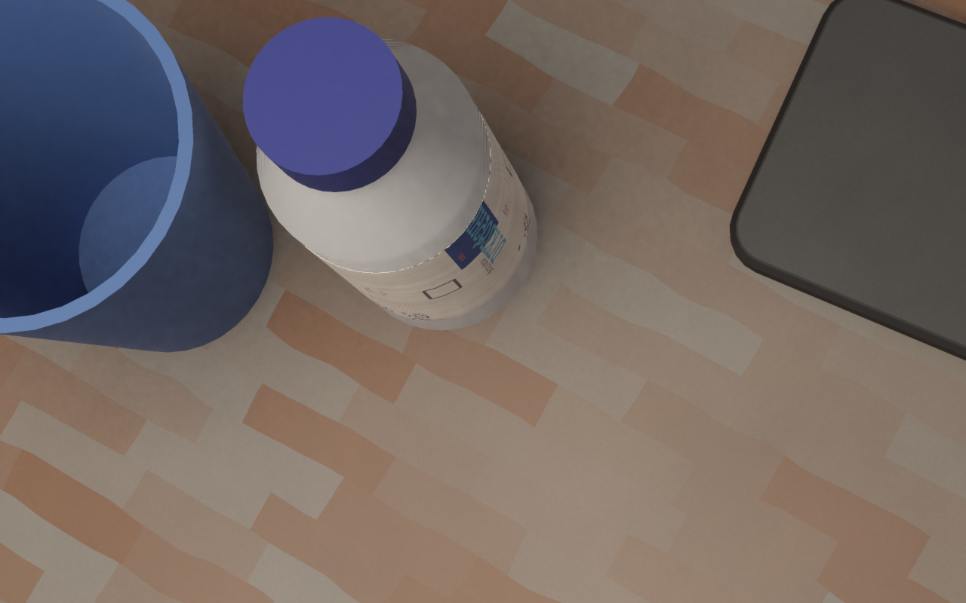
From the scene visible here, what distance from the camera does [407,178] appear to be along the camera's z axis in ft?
1.155

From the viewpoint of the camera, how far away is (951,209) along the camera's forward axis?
16.83 inches

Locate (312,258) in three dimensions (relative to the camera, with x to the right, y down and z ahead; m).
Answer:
(-0.042, -0.011, 0.459)

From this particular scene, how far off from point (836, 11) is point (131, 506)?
0.688 feet

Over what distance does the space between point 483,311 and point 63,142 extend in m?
0.108

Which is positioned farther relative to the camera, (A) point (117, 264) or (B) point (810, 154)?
(A) point (117, 264)

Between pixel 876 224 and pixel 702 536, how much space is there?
8.4 cm

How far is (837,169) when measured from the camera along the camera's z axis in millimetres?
434

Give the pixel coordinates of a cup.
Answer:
(116, 186)

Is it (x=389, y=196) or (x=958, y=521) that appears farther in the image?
(x=958, y=521)

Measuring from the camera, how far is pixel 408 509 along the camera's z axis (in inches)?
17.48

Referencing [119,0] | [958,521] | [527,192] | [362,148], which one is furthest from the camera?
[527,192]

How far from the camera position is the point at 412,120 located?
34.3 cm

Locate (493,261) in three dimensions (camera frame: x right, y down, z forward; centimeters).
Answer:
(0.2, -0.9, 41.3)

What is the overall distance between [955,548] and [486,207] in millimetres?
137

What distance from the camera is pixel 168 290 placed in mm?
389

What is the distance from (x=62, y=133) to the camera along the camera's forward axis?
0.438 metres

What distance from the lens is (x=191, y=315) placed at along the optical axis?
16.50 inches
